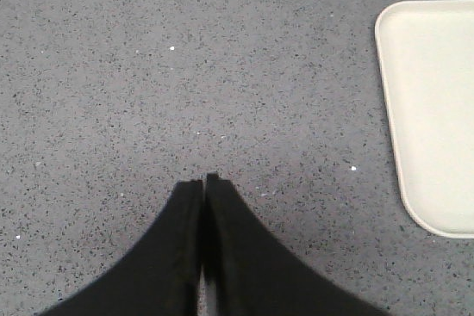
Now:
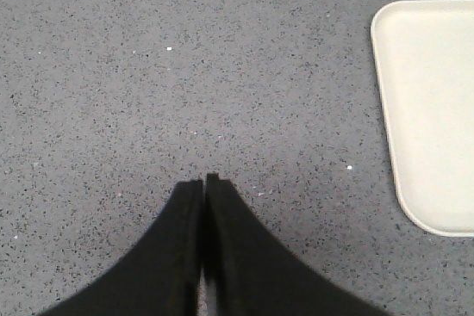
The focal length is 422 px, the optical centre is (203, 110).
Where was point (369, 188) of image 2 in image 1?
[372, 190]
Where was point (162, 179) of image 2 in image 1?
[165, 179]
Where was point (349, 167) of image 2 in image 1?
[353, 168]
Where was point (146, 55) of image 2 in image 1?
[148, 55]
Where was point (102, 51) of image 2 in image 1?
[104, 50]
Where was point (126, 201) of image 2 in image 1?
[128, 200]
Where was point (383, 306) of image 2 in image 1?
[387, 308]
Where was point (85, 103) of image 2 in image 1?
[88, 103]
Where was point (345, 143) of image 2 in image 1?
[348, 144]
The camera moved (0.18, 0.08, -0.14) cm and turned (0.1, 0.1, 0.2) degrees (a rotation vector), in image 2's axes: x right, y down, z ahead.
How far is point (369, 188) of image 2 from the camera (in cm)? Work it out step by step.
In image 1: (372, 190)
Lens distortion: small
With the camera's turn undone = (372, 190) rotated by (-0.1, -0.1, -0.2) degrees = (371, 190)
Parallax in x = 371 - 369 = 2 px, too small to triangulate
Depth: about 35.6 cm
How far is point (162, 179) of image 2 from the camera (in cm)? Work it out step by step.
In image 1: (165, 179)
Lens distortion: small
With the camera's turn undone = (165, 179) rotated by (-0.1, -0.1, -0.2) degrees = (164, 180)
Parallax in x = 164 - 162 = 2 px, too small to triangulate
Depth: about 37.1 cm
